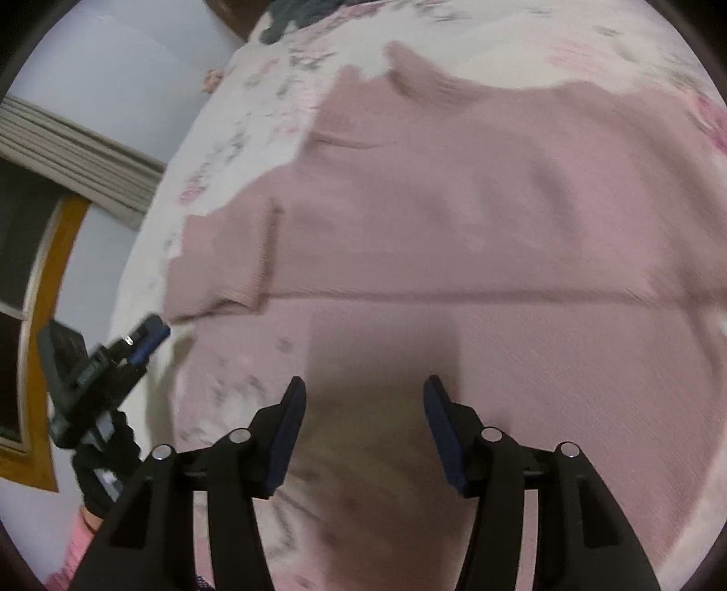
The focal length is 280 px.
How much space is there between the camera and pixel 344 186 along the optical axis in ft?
0.737

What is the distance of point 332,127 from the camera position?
0.746ft

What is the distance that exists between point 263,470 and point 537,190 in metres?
0.183

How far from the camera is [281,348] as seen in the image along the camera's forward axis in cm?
20.4

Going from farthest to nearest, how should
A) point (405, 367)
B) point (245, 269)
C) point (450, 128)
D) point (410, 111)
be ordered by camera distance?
1. point (245, 269)
2. point (410, 111)
3. point (450, 128)
4. point (405, 367)

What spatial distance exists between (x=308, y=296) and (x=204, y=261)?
209 millimetres

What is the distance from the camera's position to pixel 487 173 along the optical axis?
15.1cm

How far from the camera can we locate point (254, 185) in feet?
1.021

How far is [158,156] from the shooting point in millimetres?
983

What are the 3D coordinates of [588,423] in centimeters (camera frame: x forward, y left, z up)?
(8.4, -9.7, -4.9)

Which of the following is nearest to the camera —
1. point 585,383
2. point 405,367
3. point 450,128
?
point 585,383

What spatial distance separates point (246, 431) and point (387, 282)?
120 millimetres

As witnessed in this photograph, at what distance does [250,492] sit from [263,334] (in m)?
0.169

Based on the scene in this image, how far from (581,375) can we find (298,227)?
236 mm

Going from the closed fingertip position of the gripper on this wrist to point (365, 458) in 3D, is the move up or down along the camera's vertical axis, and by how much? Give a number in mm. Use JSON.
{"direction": "down", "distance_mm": 46}

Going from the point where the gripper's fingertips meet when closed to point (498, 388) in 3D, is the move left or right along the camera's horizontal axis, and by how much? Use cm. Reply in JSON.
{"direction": "right", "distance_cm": 6.2}

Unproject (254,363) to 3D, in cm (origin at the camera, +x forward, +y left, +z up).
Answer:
(21.5, 9.0, -4.4)

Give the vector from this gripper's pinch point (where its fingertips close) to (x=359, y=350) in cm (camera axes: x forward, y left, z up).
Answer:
(3.7, 0.4, 1.2)

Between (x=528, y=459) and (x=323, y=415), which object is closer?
(x=528, y=459)

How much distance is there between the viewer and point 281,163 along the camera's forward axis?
31.0 cm

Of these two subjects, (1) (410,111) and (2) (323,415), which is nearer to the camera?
(2) (323,415)

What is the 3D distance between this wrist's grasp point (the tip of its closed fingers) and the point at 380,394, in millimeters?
23

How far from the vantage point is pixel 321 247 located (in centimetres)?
21.4

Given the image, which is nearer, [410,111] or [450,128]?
[450,128]

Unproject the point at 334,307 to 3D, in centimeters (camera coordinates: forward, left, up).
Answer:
(18.8, 2.0, 0.2)

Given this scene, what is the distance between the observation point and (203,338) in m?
0.267

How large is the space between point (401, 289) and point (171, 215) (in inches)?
23.86
